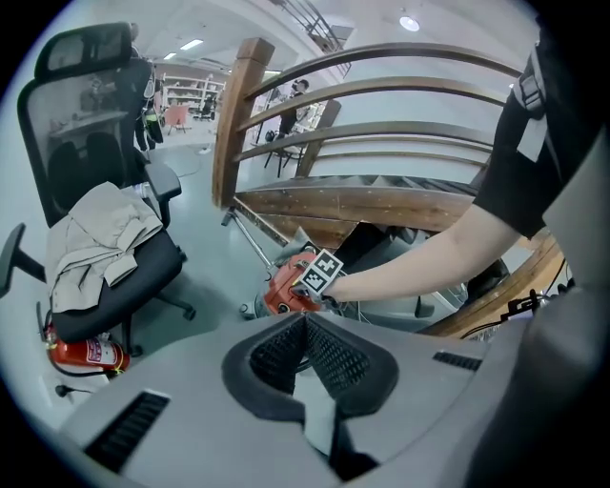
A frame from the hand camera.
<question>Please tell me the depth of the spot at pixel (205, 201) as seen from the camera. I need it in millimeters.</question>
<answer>Close to 1209 millimeters.</answer>
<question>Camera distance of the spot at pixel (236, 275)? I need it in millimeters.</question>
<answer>It's roughly 892 millimeters from the lens.</answer>
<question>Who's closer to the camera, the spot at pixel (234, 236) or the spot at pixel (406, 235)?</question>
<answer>Pretty sure it's the spot at pixel (406, 235).</answer>
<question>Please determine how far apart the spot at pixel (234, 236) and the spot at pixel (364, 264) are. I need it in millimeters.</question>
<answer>Best guess: 986 millimeters.</answer>
